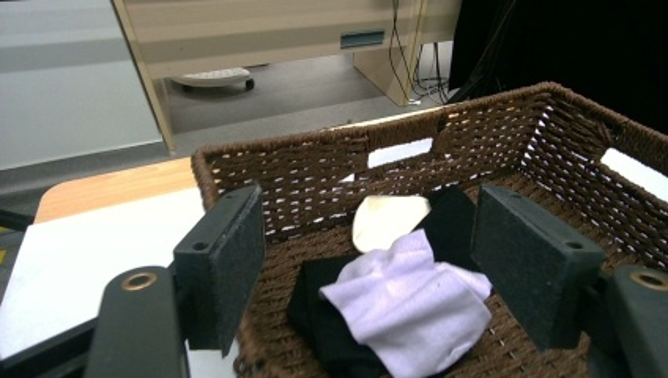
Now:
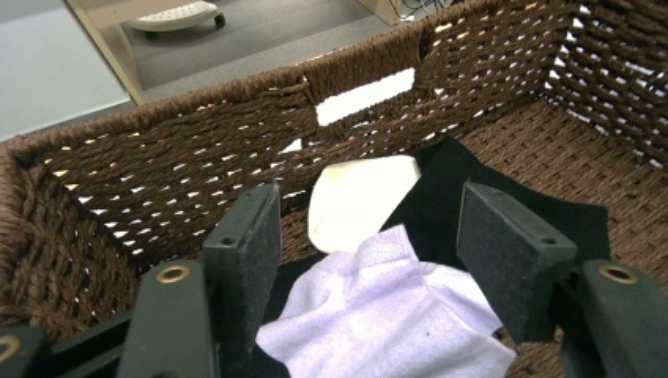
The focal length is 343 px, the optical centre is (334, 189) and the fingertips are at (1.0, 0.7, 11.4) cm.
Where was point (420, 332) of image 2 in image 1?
[434, 284]
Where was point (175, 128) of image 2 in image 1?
[286, 154]
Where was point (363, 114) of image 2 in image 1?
[396, 163]
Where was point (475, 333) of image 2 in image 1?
[466, 287]
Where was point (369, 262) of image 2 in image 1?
[401, 250]
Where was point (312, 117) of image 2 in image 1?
[365, 160]
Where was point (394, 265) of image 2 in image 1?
[417, 253]
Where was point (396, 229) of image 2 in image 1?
[418, 232]
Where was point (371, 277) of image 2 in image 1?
[401, 259]
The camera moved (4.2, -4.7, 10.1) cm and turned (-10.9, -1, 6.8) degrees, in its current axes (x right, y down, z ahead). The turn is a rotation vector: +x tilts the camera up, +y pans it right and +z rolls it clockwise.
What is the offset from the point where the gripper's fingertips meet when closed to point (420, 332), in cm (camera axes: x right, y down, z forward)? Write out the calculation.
Same point in image 1: (434, 284)
Lens distortion: small
Without the rotation = (434, 284) rotated by (10.9, 1, -6.8) degrees = (444, 205)
Parallax in y = 205 - 332 = -127 px
Pixels from centre = 205 - 189 = 16 px
Depth = (focal length * move down - pixels from centre * move ahead) / parallax = (343 * (-4.7) - 16 * 10.1) / (-127) = (-1612.1 - 161.6) / (-127) = -1773.7 / (-127) = 14.0 cm
Right of the camera = (x - centre x) * depth / focal length = (420 - 334) * 14.0 / 343 = 3.5 cm
Down from the camera = (y - centre y) * depth / focal length = (332 - 189) * 14.0 / 343 = 5.8 cm
From the fingertips = (right, down, depth) - fingertips = (3.5, 5.8, 14.0) - (1.0, 0.7, 11.4) = (2.5, 5.1, 2.6) cm
Between the fingers? no
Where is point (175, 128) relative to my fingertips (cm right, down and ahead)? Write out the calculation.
Same point in image 1: (286, 154)
Lens distortion: small
Without the rotation = (286, 154) rotated by (10.9, 1, -6.8) degrees = (283, 92)
Parallax in x = 283 - 175 = 108 px
Pixels from centre = 283 - 334 = -51 px
Depth = (focal length * move right - pixels from centre * move ahead) / parallax = (343 * 4.2 - (-51) * 10.1) / 108 = (1440.6 - (-515.1)) / 108 = 1955.7 / 108 = 18.1 cm
Right of the camera = (x - centre x) * depth / focal length = (175 - 334) * 18.1 / 343 = -8.4 cm
Down from the camera = (y - centre y) * depth / focal length = (128 - 189) * 18.1 / 343 = -3.2 cm
From the fingertips = (right, down, depth) - fingertips = (-8.4, -3.2, 18.1) - (1.0, 0.7, 11.4) = (-9.4, -3.9, 6.7) cm
Between the fingers? no
